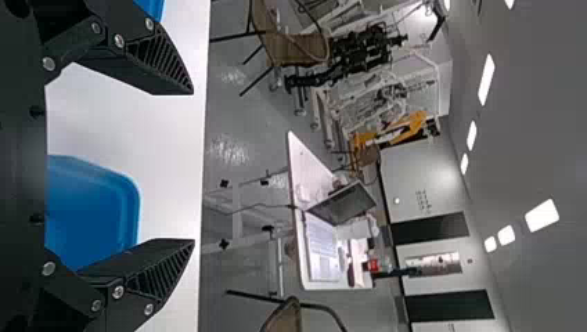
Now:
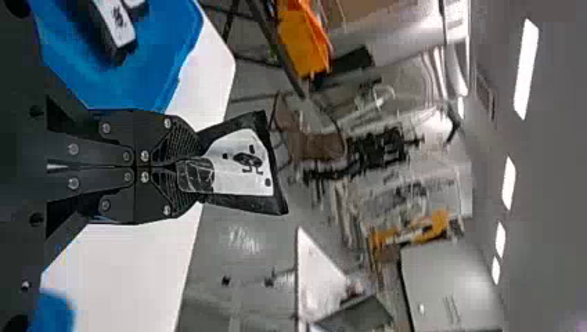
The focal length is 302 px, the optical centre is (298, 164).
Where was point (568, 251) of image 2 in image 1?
[529, 141]
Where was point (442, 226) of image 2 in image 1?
[419, 125]
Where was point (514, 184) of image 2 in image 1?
[490, 81]
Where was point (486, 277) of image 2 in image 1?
[456, 170]
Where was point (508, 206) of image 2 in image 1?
[483, 104]
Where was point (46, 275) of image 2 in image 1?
hidden
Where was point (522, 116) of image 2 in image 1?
[510, 5]
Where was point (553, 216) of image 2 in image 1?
[522, 110]
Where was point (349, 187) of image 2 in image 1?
[331, 92]
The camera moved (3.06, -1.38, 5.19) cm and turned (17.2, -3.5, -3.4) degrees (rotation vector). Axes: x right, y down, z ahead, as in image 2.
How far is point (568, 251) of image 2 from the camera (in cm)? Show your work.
Match in image 1: (529, 141)
Lens distortion: small
Corrected for the turn = (529, 141) rotated by (-17.2, 3.5, 3.4) degrees = (566, 250)
Parallax in x = 566 - 568 = -2 px, too small to triangulate
Estimated depth: about 372.2 cm
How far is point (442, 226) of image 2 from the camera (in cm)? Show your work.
Match in image 1: (419, 125)
Lens distortion: small
Corrected for the turn = (419, 125) rotated by (-17.2, 3.5, 3.4) degrees = (442, 225)
Parallax in y = 225 - 226 = -1 px, too small to triangulate
Estimated depth: about 573.3 cm
